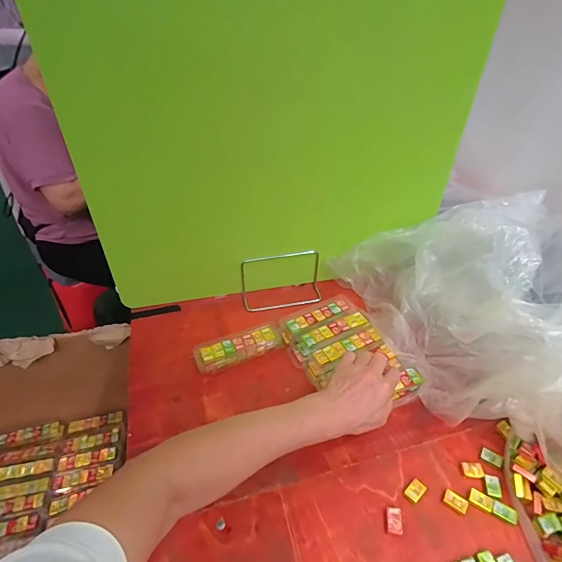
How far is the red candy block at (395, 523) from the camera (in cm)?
42.8
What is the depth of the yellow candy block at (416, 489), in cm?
45.3
